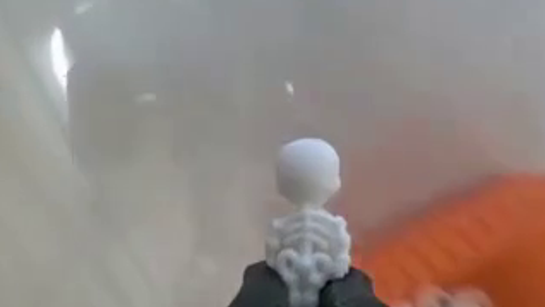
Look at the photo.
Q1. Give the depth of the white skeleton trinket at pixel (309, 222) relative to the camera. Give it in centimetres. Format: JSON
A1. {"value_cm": 11.0}

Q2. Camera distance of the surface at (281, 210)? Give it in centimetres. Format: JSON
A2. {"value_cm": 19.8}

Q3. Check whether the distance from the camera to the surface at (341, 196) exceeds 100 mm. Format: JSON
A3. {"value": true}

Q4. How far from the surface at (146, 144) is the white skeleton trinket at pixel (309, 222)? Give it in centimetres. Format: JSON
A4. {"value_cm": 9.3}

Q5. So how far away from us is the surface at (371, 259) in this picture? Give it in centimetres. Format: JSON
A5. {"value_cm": 19.1}

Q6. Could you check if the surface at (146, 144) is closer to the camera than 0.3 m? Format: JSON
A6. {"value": true}

